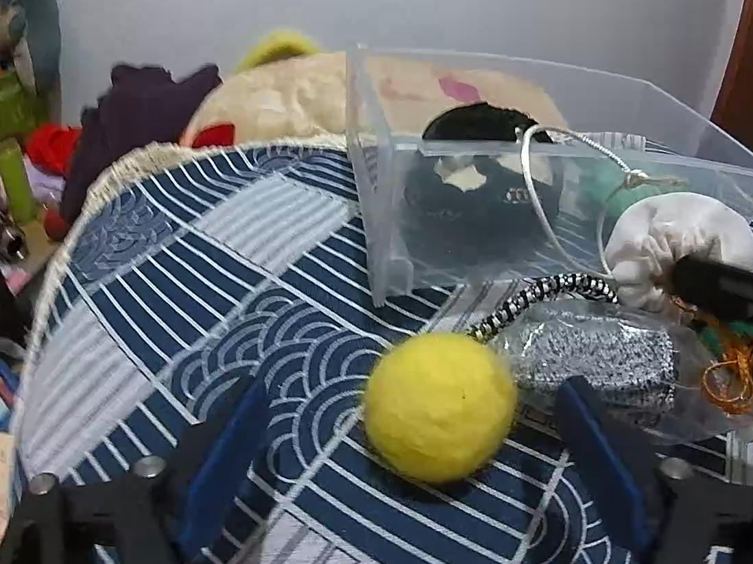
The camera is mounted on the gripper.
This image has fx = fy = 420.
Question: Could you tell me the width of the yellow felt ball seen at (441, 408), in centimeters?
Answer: About 4.5 cm across.

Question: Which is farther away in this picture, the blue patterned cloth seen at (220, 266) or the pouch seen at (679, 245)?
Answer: The blue patterned cloth is further away.

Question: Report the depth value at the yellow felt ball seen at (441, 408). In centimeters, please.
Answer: Roughly 11.1 cm from the viewpoint.

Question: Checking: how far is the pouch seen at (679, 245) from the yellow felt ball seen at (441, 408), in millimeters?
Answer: It's about 111 mm.

